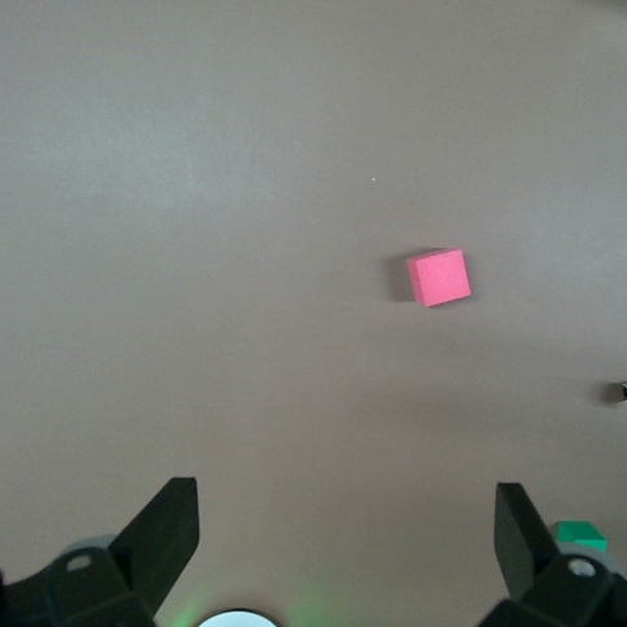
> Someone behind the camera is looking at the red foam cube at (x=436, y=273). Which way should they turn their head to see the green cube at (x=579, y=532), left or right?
right
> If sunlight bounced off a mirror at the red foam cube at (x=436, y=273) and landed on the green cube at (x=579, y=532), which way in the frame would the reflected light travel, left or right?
right
